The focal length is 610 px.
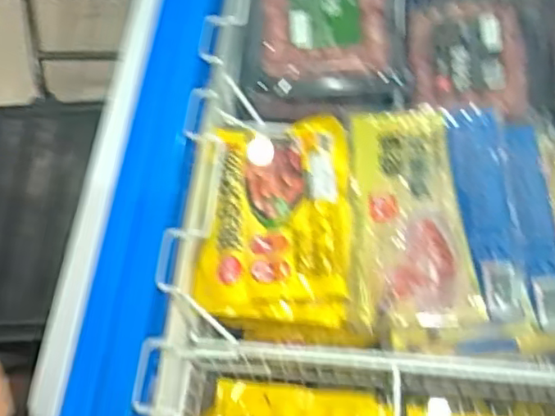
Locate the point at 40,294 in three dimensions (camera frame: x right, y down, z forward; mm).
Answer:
(-284, 104, 747)

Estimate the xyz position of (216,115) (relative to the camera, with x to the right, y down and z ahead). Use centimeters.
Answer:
(-7.2, -11.0, 72.9)

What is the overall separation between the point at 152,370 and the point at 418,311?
0.886 ft

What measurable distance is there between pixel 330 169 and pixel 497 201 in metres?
0.190

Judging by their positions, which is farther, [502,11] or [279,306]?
[502,11]

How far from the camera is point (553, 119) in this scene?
73.8 cm

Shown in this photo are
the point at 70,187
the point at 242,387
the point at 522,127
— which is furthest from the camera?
the point at 70,187

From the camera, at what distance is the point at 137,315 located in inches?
22.47

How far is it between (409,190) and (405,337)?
16.9cm

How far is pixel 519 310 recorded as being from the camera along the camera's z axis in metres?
0.608

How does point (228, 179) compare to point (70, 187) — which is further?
point (70, 187)

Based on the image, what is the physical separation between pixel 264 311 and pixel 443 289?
18.9cm

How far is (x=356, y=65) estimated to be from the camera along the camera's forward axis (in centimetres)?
74.8

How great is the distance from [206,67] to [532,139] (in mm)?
395

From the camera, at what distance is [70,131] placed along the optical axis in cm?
82.7

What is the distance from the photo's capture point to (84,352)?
0.555m

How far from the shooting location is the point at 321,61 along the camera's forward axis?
75.1 centimetres

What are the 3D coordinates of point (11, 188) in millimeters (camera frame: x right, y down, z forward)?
(-353, -26, 826)

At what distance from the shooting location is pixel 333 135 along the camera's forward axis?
27.98 inches

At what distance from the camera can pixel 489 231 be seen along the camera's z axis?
664 mm

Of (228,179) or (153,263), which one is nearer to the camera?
(153,263)

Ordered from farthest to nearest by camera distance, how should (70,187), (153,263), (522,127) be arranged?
1. (70,187)
2. (522,127)
3. (153,263)

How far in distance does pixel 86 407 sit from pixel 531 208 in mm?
502
